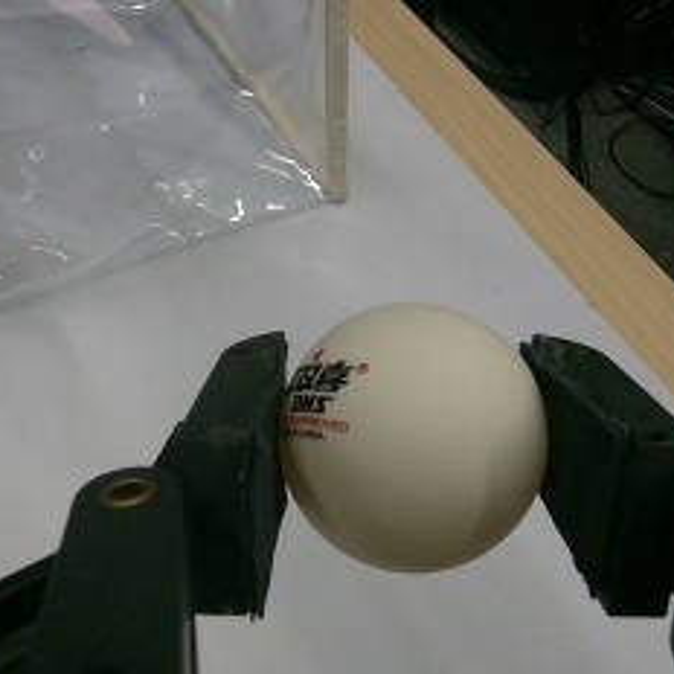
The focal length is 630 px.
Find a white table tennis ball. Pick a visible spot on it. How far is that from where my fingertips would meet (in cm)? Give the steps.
Where the fingertips would meet: pixel (406, 384), depth ≈ 11.2 cm
White table tennis ball: pixel (437, 443), depth ≈ 7.8 cm
Ahead = object depth − fingertip depth = 7.8 − 11.2 = -3.4 cm
Right of the fingertips ≈ 0.1 cm
Down from the fingertips ≈ 0.5 cm
Straight-line distance = √(ahead² + right² + down²) = √((-3.4)² + 0.1² + 0.5²) = 3.4 cm
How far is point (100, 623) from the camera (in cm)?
5.1
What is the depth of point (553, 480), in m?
0.09
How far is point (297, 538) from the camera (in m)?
0.26
